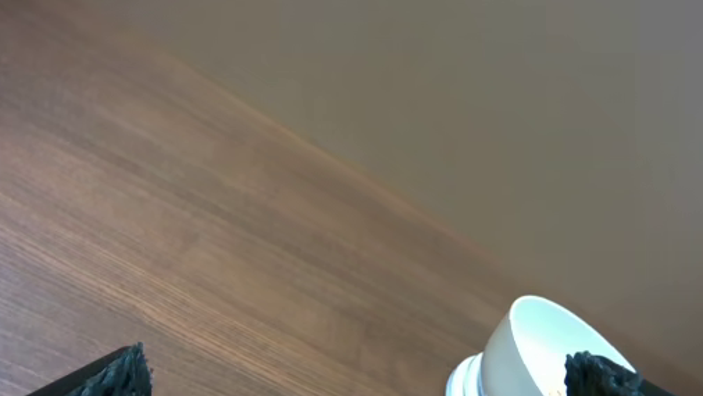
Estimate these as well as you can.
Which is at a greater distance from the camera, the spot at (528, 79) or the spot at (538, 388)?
spot at (528, 79)

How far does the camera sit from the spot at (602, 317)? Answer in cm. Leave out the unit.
69

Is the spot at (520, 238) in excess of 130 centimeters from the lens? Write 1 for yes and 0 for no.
0

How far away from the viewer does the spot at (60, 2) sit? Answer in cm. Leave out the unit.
55

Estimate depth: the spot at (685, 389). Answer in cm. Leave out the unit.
67

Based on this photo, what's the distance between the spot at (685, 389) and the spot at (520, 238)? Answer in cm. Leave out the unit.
37

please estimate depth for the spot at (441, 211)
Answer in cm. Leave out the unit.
65

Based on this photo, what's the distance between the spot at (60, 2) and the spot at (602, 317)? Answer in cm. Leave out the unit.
87

